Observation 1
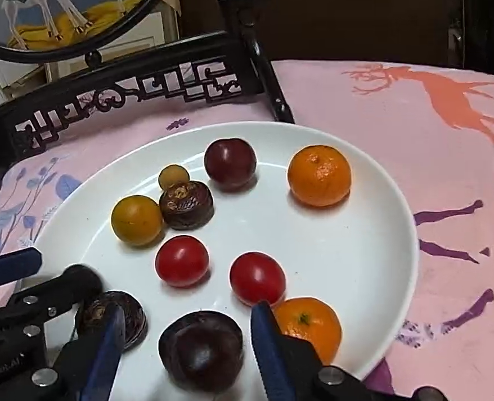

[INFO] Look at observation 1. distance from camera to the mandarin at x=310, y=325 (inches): 5.8
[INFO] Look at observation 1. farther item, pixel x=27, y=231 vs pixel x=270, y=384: pixel x=27, y=231
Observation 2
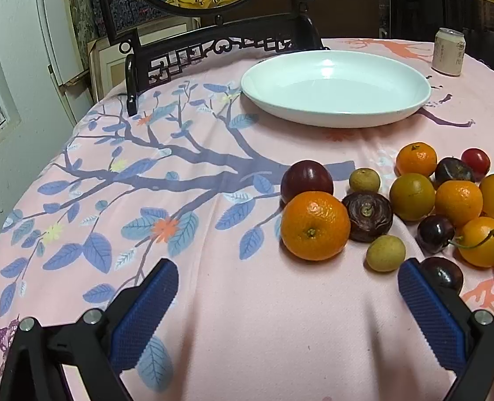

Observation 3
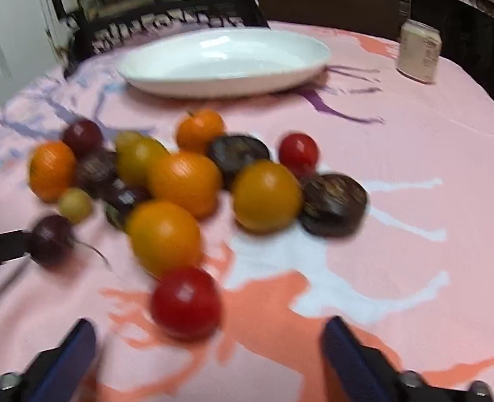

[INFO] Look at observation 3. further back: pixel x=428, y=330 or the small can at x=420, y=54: small can at x=420, y=54
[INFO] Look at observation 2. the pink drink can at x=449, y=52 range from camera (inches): 13.4
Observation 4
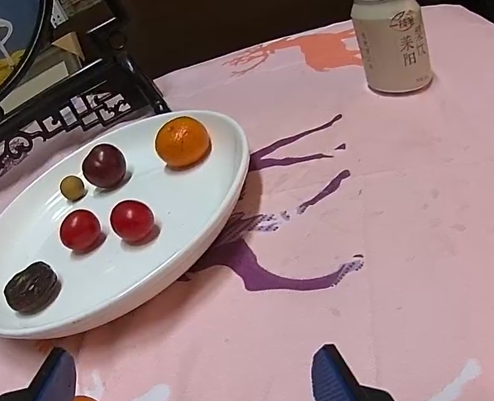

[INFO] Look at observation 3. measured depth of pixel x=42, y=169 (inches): 6.6
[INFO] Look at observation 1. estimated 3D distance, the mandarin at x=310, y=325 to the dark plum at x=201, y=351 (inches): 2.0
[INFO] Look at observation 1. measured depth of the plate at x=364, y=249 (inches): 8.2
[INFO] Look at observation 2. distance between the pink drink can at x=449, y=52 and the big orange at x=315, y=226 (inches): 18.6
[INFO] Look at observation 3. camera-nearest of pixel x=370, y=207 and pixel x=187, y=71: pixel x=370, y=207
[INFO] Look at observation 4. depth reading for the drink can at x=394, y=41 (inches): 12.1
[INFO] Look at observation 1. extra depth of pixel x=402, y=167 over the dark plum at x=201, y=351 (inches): 4.9
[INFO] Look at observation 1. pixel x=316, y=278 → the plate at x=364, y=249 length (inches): 1.4
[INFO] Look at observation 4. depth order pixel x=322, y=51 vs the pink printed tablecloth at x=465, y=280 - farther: pixel x=322, y=51
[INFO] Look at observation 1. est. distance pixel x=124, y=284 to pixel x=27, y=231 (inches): 5.7
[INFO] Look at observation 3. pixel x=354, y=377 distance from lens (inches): 3.1
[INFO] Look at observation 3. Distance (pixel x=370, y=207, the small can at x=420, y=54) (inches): 12.6
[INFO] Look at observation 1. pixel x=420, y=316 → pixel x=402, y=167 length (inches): 5.5
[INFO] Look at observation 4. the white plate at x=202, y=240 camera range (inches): 8.5
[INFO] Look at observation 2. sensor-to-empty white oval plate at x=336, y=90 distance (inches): 13.5
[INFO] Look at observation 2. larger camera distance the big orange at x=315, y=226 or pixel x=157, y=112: pixel x=157, y=112
